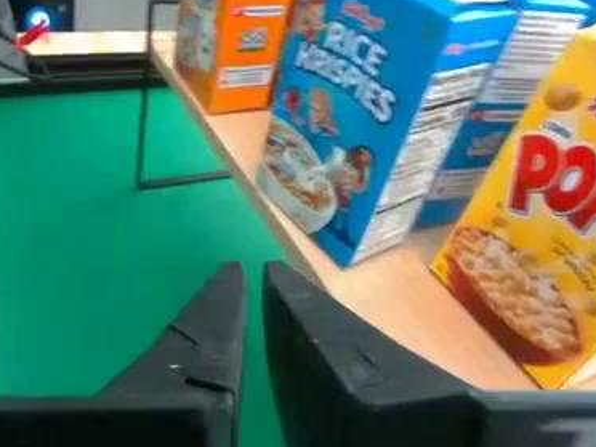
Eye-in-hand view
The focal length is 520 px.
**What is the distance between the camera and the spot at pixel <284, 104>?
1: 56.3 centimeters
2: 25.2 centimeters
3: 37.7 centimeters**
2

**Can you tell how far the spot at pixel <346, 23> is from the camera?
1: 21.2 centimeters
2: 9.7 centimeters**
1

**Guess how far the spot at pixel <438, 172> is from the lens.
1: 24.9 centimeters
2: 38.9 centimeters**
1

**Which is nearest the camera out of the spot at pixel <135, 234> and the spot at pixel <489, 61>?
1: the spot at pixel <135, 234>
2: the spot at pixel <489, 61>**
2

